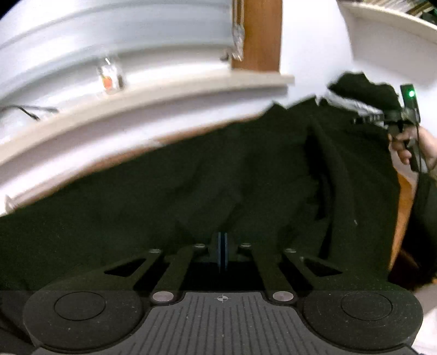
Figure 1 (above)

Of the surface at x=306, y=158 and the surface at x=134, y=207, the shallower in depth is the surface at x=134, y=207.
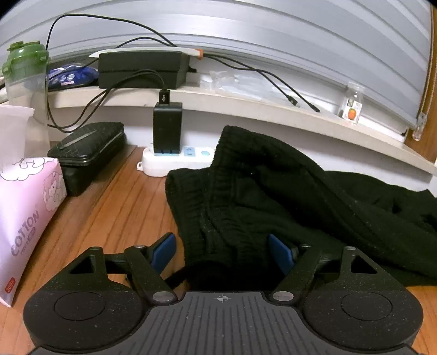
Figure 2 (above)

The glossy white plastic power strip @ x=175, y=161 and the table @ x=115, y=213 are eleven centimetres apart.
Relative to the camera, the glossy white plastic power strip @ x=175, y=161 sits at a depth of twenty-seven centimetres.
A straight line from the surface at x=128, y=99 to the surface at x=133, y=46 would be twelve centimetres long.
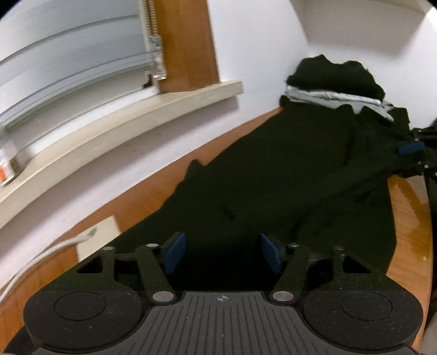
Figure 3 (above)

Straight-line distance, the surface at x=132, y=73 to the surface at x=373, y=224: forty-five centimetres.
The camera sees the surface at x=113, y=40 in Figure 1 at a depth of twenty-seven centimetres.
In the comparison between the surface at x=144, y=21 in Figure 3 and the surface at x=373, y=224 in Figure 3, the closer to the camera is the surface at x=373, y=224 in Figure 3.
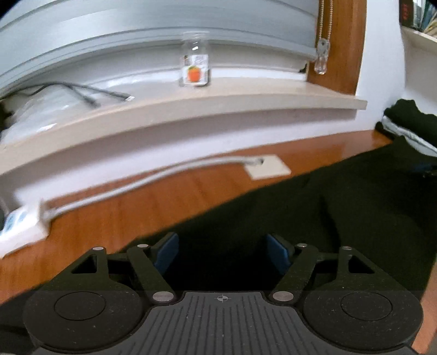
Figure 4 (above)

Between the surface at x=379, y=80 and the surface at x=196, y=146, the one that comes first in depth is the surface at x=196, y=146.
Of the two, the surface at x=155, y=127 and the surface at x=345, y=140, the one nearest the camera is the surface at x=155, y=127.
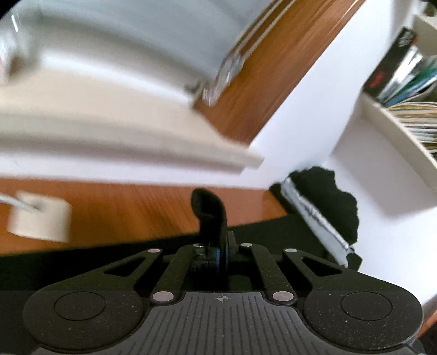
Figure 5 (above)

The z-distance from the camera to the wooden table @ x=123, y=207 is twenty-five centimetres.
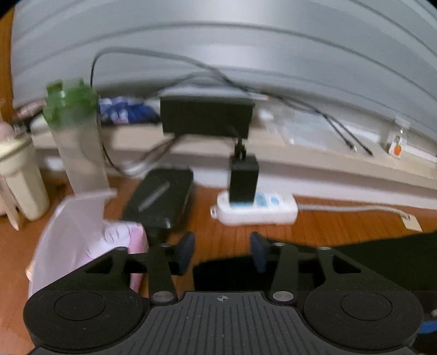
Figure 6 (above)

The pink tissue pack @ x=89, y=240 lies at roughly fifteen centimetres from the camera.
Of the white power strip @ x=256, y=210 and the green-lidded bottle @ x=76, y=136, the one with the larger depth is the white power strip.
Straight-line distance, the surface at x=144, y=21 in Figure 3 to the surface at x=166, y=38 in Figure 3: seven centimetres.
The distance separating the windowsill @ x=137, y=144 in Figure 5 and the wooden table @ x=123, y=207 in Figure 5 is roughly nine centimetres.
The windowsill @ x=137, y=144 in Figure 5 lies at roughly twenty-one centimetres from the camera.
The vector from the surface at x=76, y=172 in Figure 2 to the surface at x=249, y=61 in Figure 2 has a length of thirty-four centimetres.
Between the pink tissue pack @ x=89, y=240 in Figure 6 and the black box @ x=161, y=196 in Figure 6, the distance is twelve centimetres.
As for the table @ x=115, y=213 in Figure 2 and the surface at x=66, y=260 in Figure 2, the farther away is the table @ x=115, y=213 in Figure 2.
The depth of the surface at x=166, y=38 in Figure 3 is twenty-nine centimetres.
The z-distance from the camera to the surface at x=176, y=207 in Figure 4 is twenty-four centimetres.
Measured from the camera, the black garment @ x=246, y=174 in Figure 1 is twenty-nine centimetres away.
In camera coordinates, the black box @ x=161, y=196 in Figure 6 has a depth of twenty-six centimetres.
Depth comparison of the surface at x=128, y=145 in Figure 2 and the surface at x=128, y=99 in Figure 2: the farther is the surface at x=128, y=145 in Figure 2.
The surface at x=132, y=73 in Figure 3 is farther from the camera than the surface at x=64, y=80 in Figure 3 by eleven centimetres.
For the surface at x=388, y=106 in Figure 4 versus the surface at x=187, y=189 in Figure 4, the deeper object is the surface at x=388, y=106 in Figure 4.
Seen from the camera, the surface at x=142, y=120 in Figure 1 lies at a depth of thirty-five centimetres.
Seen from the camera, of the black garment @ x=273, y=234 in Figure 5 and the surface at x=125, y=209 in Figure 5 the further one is the black garment @ x=273, y=234 in Figure 5.
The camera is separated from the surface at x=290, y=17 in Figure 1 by forty centimetres.
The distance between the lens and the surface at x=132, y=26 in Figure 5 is eighteen centimetres.
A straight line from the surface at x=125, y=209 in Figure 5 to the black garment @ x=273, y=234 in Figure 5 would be thirty-one centimetres long.
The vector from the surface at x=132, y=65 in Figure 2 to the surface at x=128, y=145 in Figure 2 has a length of fifteen centimetres.
